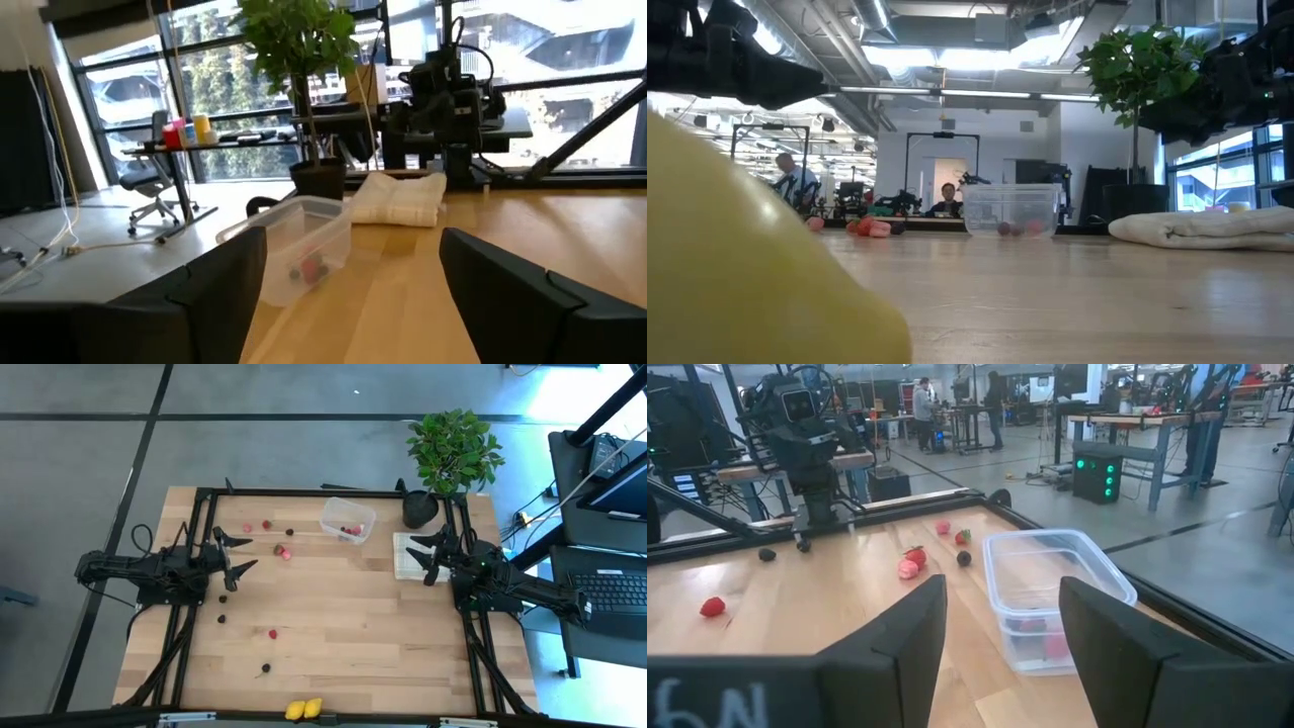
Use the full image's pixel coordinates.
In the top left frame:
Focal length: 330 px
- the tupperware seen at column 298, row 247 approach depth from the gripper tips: 0.23 m
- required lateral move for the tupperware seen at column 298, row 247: left
